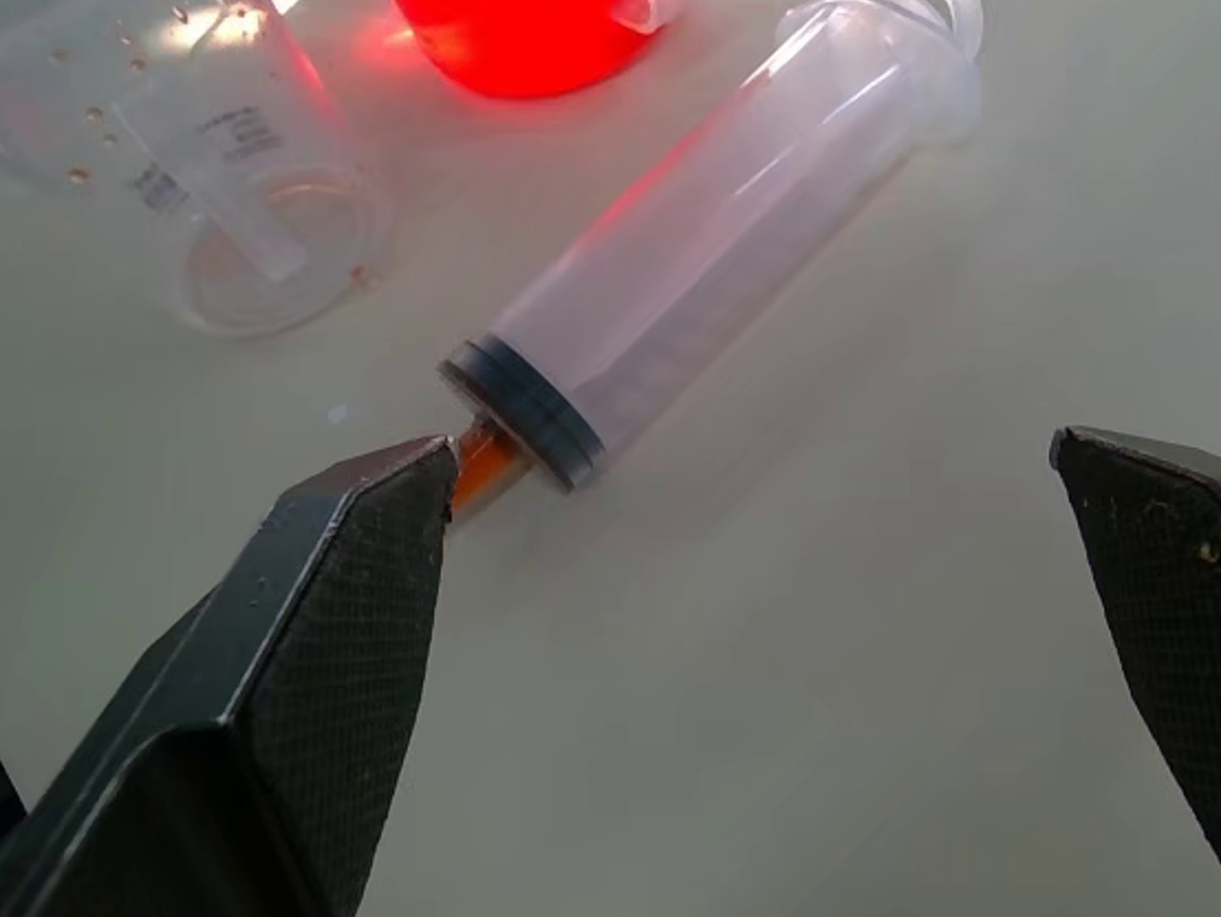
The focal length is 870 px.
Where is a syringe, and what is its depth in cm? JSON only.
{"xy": [574, 371], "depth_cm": 16.8}
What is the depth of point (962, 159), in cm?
19.3
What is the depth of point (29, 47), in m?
0.154
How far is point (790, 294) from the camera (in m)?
0.186
